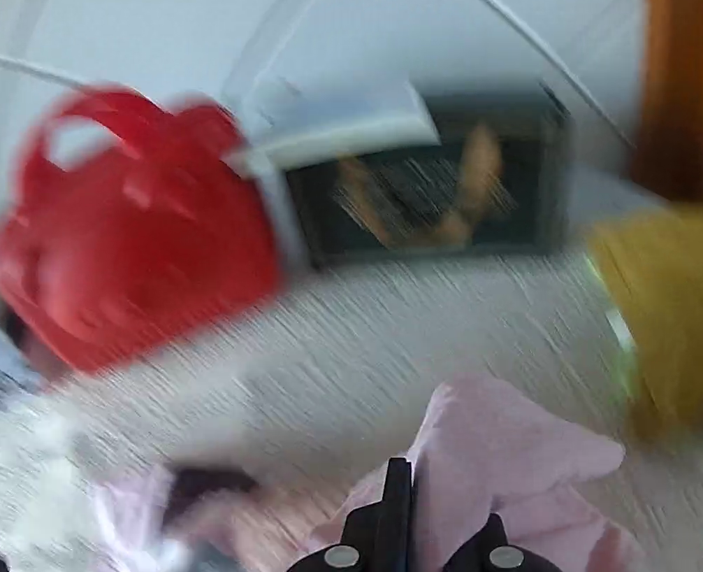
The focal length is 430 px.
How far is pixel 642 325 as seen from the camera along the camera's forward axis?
28.6 centimetres

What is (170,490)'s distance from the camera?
309mm

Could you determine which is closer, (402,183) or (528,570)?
(528,570)

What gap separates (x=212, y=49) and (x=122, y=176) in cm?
37.7

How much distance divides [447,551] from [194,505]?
0.954 feet

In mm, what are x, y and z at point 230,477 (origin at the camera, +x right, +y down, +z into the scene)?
(-109, 159, 336)

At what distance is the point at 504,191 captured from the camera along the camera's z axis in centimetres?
40.1

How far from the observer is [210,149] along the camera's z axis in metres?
0.359

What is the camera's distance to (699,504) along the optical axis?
0.212 m

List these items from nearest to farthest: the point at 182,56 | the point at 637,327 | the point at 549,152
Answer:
the point at 637,327 < the point at 549,152 < the point at 182,56

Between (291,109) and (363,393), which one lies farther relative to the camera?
(291,109)

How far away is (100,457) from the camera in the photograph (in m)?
0.390

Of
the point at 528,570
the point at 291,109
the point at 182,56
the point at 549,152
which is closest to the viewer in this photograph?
the point at 528,570

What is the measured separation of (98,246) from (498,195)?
38.7 cm

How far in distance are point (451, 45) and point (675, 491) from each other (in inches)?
26.67

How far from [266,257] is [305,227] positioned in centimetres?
5.6

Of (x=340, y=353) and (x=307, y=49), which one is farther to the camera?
(x=307, y=49)

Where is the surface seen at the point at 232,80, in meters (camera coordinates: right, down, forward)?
(-0.201, -0.338, 0.628)

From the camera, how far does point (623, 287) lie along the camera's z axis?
1.062ft

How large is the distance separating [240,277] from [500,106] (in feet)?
1.006

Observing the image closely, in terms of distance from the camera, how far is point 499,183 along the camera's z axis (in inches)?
15.58

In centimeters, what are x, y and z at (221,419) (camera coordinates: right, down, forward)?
(-12.9, 12.3, 38.9)

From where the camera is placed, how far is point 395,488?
0.099 meters
